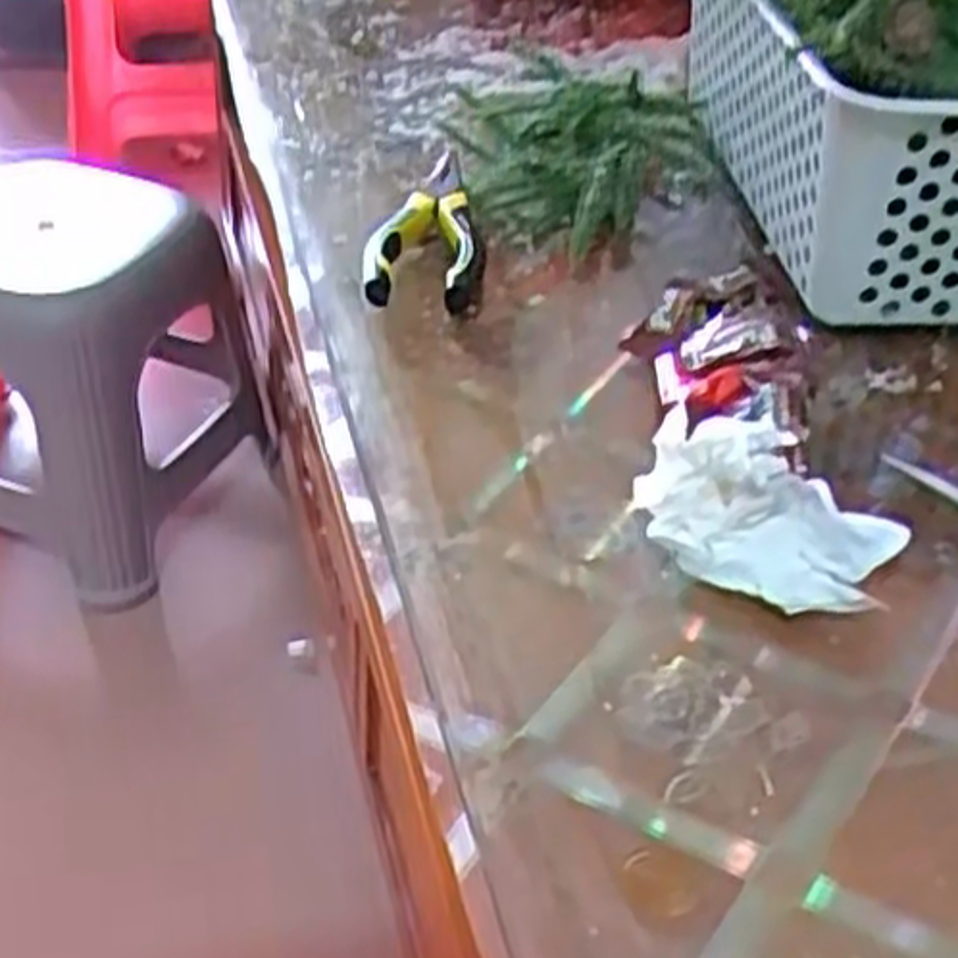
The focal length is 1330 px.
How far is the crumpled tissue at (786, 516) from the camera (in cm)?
47.3
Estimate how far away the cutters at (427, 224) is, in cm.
66.9
